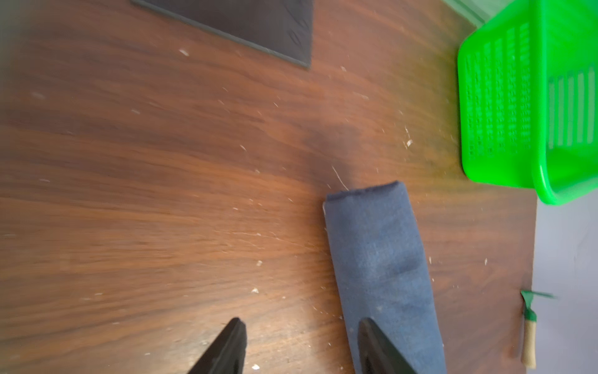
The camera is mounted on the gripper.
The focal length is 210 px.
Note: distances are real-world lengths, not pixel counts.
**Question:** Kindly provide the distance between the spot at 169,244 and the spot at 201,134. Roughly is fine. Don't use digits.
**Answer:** eight centimetres

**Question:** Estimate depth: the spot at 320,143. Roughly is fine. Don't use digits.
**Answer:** twenty-two centimetres

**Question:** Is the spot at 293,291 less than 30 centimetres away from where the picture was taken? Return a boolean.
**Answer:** true

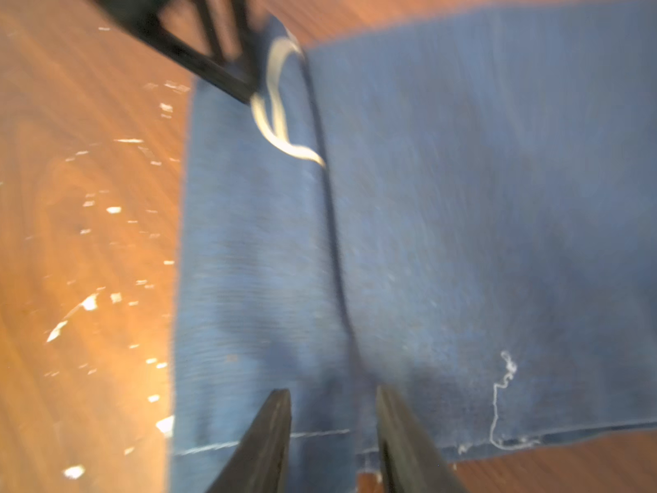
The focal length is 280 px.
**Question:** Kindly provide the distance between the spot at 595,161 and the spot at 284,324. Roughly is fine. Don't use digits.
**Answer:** eighteen centimetres

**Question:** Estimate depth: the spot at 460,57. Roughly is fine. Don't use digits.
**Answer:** eighteen centimetres

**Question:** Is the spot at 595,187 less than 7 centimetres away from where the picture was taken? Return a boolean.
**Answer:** false

